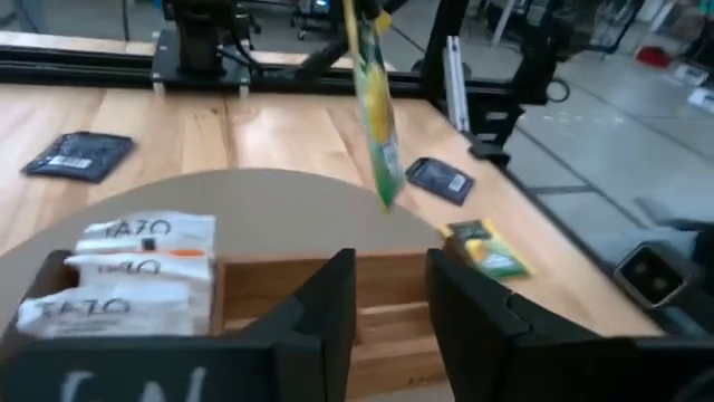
How far must I translate sideways so my jaws align with the wooden tray @ <397, 363>? Answer: Right by 11 mm.
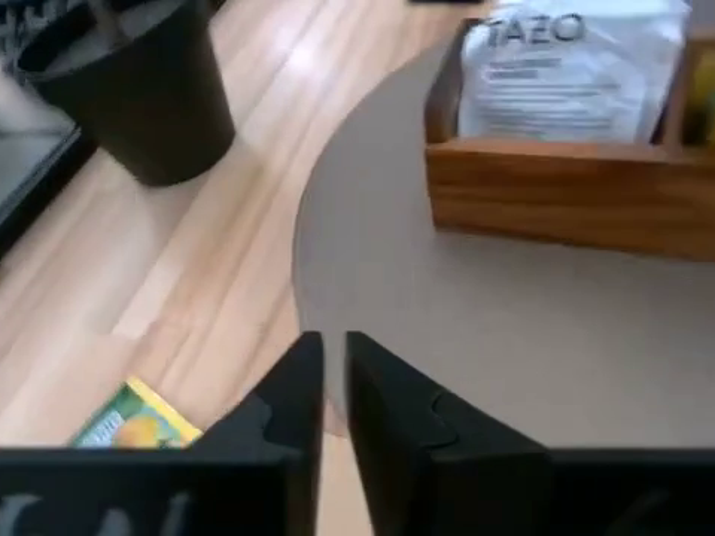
How far must I translate sideways so my jaws align with the wooden tray @ <663, 198>? Answer: Right by 120 mm.
